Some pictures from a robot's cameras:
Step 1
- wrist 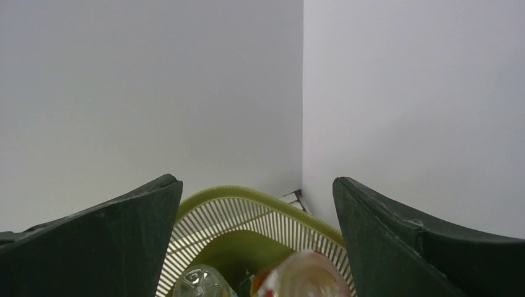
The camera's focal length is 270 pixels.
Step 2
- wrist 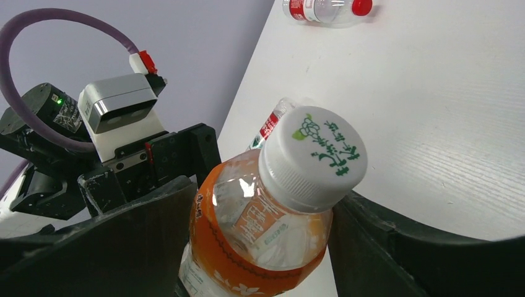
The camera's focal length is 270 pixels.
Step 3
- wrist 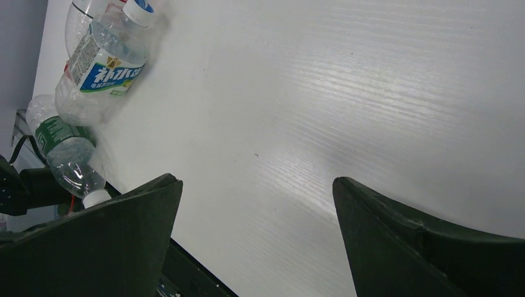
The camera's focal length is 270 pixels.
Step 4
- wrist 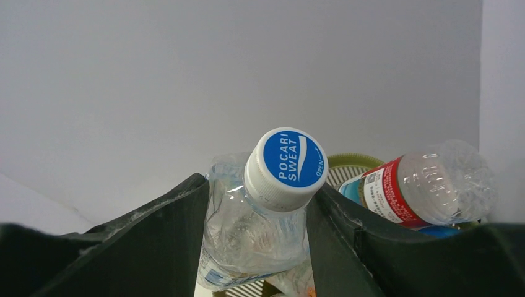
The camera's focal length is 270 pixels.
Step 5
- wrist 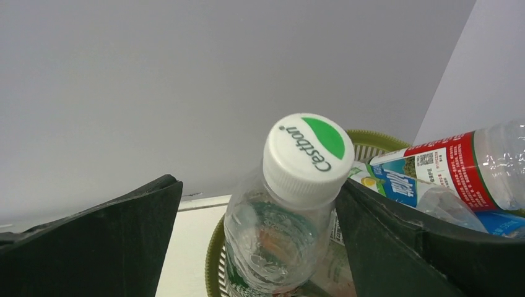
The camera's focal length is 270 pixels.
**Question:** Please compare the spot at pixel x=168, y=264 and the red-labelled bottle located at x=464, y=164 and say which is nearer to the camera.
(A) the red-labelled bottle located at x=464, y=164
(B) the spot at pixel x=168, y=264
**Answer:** A

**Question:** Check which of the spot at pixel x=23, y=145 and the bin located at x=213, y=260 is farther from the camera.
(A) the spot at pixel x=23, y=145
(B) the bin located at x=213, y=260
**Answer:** A

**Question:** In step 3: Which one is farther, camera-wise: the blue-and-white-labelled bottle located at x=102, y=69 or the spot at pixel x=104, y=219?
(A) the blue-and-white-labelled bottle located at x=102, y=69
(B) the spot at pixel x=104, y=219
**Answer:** A

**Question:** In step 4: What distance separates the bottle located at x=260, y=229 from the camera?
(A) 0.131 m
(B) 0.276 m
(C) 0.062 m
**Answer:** A

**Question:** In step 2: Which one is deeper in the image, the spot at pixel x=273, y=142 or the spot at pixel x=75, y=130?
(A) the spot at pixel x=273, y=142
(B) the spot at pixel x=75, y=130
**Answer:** B

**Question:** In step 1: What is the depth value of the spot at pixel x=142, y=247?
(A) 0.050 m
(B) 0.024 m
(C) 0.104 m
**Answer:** C

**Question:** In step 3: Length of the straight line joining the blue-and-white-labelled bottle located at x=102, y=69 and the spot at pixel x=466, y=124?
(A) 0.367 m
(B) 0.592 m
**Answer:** A

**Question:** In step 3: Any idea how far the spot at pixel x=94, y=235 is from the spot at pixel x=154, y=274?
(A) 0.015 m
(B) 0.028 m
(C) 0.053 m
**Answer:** C

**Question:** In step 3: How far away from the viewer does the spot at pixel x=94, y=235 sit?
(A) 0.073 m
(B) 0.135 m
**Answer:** A

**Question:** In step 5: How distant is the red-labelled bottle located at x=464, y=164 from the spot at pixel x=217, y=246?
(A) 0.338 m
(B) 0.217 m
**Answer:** B

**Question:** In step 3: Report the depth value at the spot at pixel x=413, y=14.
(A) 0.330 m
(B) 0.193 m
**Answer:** B

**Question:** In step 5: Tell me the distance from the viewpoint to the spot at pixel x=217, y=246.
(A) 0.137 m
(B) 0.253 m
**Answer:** B

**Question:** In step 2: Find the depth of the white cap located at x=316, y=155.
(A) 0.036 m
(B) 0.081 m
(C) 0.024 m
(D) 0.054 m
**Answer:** B

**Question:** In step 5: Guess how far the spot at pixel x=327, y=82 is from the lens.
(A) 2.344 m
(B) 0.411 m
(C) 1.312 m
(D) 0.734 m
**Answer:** B

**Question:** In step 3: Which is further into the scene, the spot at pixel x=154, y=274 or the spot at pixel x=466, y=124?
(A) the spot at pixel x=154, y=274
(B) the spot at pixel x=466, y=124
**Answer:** B

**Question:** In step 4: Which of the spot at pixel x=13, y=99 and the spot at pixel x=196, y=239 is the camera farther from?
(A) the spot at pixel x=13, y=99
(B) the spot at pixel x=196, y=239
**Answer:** A

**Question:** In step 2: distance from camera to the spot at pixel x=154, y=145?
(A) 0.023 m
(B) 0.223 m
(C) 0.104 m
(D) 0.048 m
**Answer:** B

